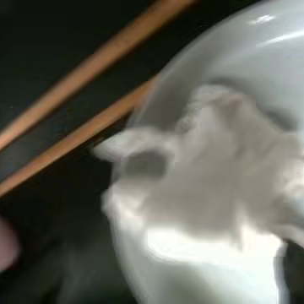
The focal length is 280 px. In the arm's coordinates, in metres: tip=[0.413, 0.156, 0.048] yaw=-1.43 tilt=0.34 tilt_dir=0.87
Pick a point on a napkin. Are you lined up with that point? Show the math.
Napkin: at (217, 178)
Where the gripper would land: (194, 203)
Gap right in the image ≈ 0.012 m
Gap up in the image ≈ 0.013 m
Image right, in the arm's axes = (cos(yaw), sin(yaw)) = (cos(-1.43), sin(-1.43)) = (0.140, -0.990)
Image up, in the arm's axes = (-sin(yaw), cos(yaw)) = (0.990, 0.140)
Move = gap right × image right + gap up × image up = 0.012 × (0.140, -0.990) + 0.013 × (0.990, 0.140) = (0.015, -0.010) m
Target = tip + move = (0.413, 0.156) + (0.015, -0.010) = (0.428, 0.146) m
Length of the move = √(0.015² + (-0.010)²) = 0.018 m
Lined up (within 0.02 m)? 0.018 < 0.02, so yes
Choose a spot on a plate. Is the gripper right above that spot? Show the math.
Plate: at (285, 51)
Where the gripper would land: (194, 203)
Gap right in the image ≈ 0.039 m
Gap up in the image ≈ 0.072 m
Image right, in the arm's axes = (cos(yaw), sin(yaw)) = (cos(-1.43), sin(-1.43)) = (0.140, -0.990)
Image up, in the arm's axes = (-sin(yaw), cos(yaw)) = (0.990, 0.140)
Move = gap right × image right + gap up × image up = 0.039 × (0.140, -0.990) + 0.072 × (0.990, 0.140) = (0.077, -0.029) m
Target = tip + move = (0.413, 0.156) + (0.077, -0.029) = (0.490, 0.127) m
Length of the move = √(0.077² + (-0.029)²) = 0.082 m
Lined up (within 0.02 m)? 0.082 ≥ 0.02, so no
